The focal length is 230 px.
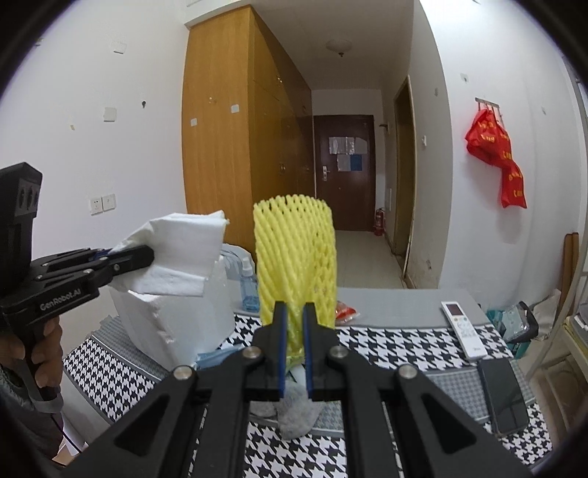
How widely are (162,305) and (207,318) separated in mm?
104

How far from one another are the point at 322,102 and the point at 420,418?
4157mm

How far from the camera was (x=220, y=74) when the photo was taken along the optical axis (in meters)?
1.199

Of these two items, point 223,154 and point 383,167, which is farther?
point 383,167

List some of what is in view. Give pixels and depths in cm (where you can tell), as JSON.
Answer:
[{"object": "small spray bottle", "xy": [250, 287], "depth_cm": 48.4}, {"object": "phone", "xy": [504, 393]}, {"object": "houndstooth tablecloth", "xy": [386, 346], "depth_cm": 36.3}, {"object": "open white foam box", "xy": [176, 327], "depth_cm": 28.6}, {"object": "yellow foam net sleeve", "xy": [296, 257]}, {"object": "remote", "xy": [463, 329], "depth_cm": 33.6}]

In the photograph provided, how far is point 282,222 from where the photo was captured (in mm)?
158

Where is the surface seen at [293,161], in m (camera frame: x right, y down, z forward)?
(-0.015, -0.995, 2.401)

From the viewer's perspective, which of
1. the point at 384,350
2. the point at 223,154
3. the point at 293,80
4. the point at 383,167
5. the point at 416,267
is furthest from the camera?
the point at 383,167

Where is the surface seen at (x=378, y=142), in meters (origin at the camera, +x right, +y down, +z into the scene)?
(1.396, -1.797, 3.259)

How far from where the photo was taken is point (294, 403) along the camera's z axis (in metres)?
0.248

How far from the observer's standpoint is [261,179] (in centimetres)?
160.1

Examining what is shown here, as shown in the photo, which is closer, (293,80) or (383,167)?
(293,80)

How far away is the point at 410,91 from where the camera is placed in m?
1.467

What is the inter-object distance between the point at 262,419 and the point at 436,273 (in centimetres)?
143.4

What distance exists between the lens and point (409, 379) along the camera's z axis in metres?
0.061

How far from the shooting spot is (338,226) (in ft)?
12.814

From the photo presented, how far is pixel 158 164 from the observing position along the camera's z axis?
126.8cm

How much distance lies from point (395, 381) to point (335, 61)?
3.252 meters
